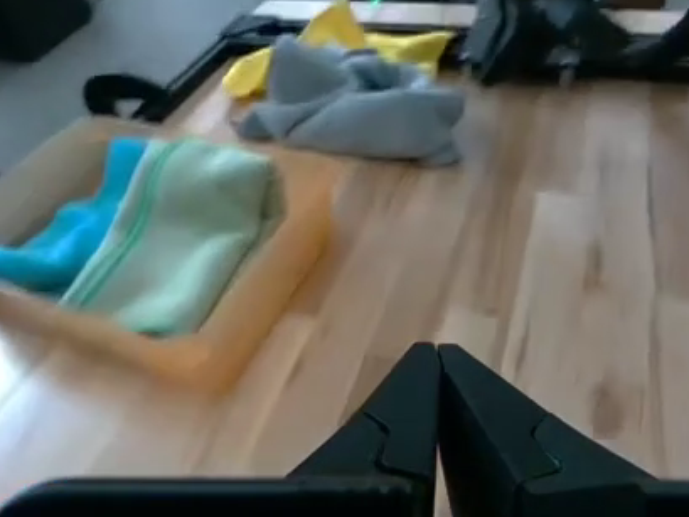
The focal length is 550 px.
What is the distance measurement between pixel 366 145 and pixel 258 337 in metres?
0.216

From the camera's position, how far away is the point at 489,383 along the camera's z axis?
0.273 feet

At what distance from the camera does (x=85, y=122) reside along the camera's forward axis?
0.502 m

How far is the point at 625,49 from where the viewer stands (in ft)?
1.797

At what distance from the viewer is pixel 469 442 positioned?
0.075 meters

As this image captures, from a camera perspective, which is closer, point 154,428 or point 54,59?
point 154,428

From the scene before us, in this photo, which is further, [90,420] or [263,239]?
[263,239]

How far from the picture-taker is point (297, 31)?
711mm

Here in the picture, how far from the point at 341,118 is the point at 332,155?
0.044 metres

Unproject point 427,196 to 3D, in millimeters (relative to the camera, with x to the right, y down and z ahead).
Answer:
(72, -53, 469)

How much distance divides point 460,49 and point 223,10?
3.018 meters

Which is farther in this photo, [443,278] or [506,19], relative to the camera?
[506,19]

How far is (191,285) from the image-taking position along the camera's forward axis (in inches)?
14.92

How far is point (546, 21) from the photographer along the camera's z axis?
56.0 centimetres

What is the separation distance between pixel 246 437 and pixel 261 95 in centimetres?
41.6

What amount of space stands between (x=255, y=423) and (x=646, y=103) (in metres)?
0.478

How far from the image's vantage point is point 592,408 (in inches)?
12.10

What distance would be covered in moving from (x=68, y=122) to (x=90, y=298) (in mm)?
2472

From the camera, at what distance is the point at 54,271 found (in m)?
0.415

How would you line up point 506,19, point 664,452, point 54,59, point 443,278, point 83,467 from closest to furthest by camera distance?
point 664,452 < point 83,467 < point 443,278 < point 506,19 < point 54,59

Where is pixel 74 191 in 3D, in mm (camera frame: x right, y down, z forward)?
(-232, -58, 496)

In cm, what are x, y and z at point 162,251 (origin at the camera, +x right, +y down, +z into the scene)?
(-13.0, -0.4, 40.6)

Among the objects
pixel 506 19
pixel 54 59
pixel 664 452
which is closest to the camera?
pixel 664 452
